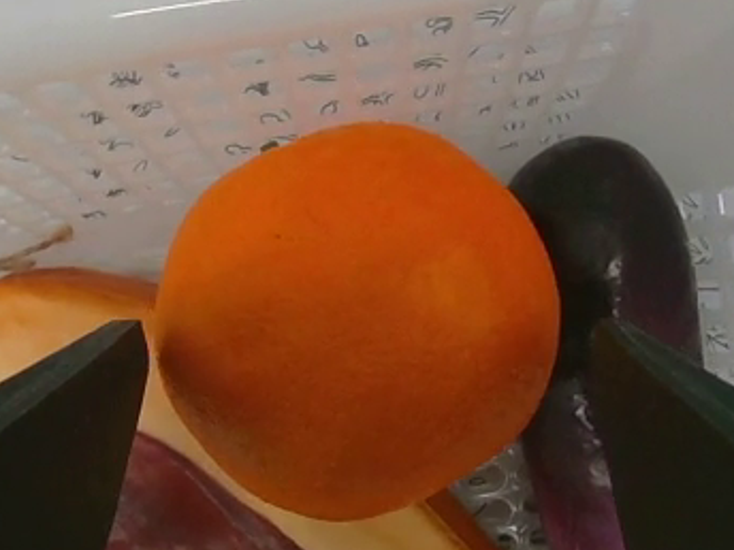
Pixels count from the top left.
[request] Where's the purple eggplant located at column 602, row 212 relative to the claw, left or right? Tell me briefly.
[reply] Looks like right.
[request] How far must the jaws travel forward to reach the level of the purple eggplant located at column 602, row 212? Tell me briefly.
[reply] Something like 0.038 m.
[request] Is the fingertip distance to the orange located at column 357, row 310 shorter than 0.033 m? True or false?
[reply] true
